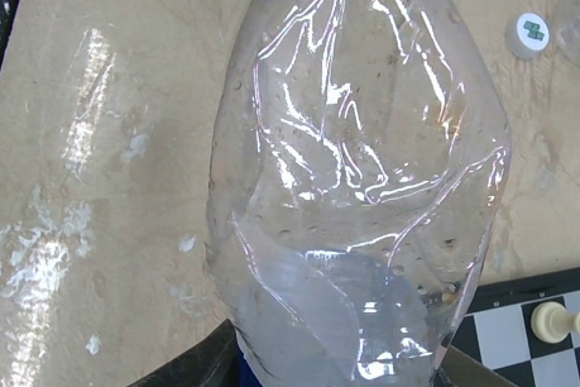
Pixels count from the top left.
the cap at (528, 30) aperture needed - 3 cm
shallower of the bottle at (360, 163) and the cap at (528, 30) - the bottle
